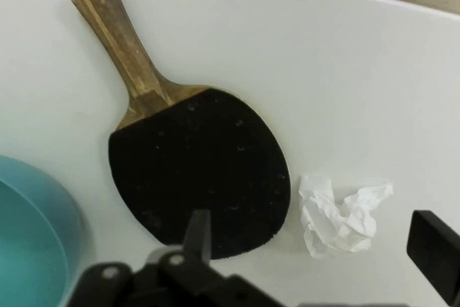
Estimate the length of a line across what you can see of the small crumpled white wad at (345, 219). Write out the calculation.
Physical span: about 5.7 cm
Endpoints: (300, 215), (375, 222)
Apparent span = sqrt((375 - 300)^2 + (222 - 215)^2) = 75 px
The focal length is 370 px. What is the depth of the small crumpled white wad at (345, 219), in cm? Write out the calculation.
Depth = focal length * physical span / apparent span = 370 * 5.7 / 75 = 28.1 cm
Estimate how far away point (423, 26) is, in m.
0.254
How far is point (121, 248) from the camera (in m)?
0.370
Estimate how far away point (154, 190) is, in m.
0.324
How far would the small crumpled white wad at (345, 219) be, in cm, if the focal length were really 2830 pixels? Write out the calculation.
Depth = focal length * physical span / apparent span = 2830 * 5.7 / 75 = 215.1 cm
